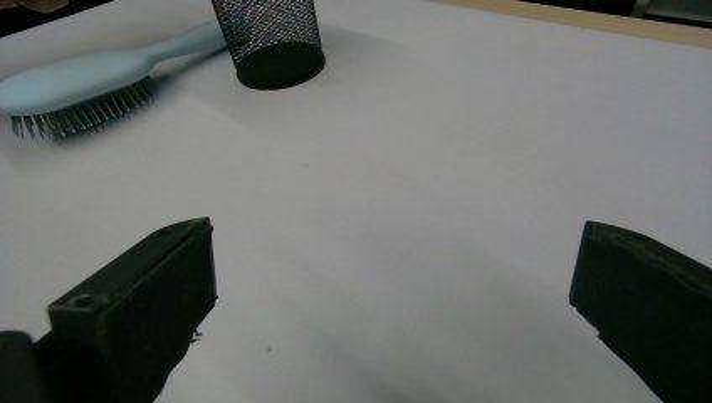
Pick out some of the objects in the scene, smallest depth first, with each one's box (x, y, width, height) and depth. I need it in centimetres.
- light blue hairbrush: [0, 20, 225, 118], 27.6 cm
- black mesh pen holder: [212, 0, 114, 89], 29.8 cm

